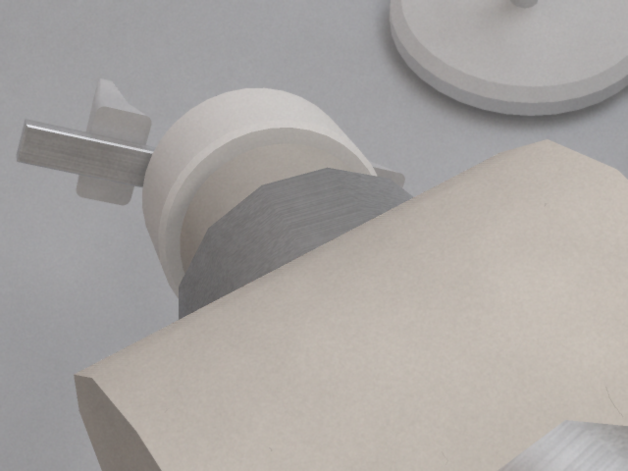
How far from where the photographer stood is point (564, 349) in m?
0.218

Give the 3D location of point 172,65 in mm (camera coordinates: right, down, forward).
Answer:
(-66, -79, 622)

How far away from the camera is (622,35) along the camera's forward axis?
1.974ft

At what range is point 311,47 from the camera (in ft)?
2.058

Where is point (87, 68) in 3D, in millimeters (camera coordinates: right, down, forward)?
(-105, -78, 622)

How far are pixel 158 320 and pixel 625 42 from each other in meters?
0.243

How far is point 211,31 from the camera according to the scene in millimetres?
635

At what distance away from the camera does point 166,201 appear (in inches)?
13.62

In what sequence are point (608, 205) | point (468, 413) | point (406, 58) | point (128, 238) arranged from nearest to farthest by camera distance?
point (468, 413) → point (608, 205) → point (128, 238) → point (406, 58)

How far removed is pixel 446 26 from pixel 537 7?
4.4cm

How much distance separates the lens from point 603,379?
21.9cm

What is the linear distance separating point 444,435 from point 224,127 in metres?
0.156

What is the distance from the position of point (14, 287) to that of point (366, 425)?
360 millimetres

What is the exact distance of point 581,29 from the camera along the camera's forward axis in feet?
1.983

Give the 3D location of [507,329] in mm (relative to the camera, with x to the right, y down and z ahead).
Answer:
(32, 15, 219)

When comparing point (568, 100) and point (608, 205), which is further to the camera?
point (568, 100)

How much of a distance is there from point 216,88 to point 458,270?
15.68 inches

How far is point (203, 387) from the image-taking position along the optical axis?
214 millimetres

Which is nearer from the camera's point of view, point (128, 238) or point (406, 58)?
point (128, 238)

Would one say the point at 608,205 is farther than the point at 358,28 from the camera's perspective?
No

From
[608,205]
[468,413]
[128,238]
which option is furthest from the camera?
[128,238]

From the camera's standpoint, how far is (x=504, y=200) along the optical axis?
0.240 meters
